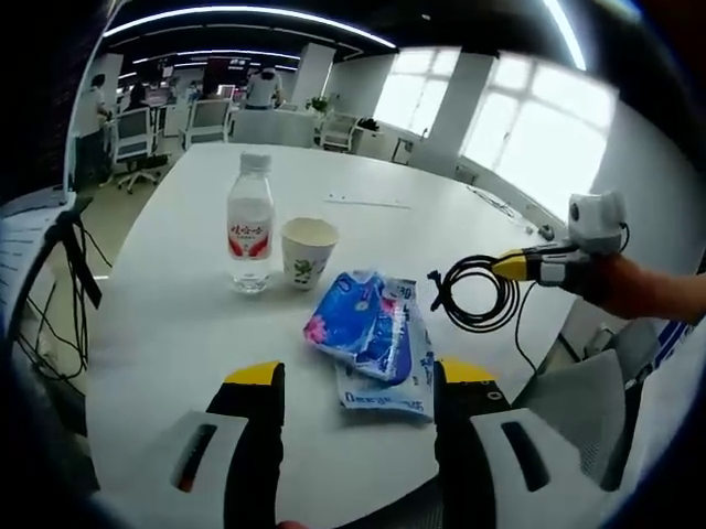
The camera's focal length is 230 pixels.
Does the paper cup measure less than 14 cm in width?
yes
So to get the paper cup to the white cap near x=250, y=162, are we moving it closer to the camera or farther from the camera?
closer
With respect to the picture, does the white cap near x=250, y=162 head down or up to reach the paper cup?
down
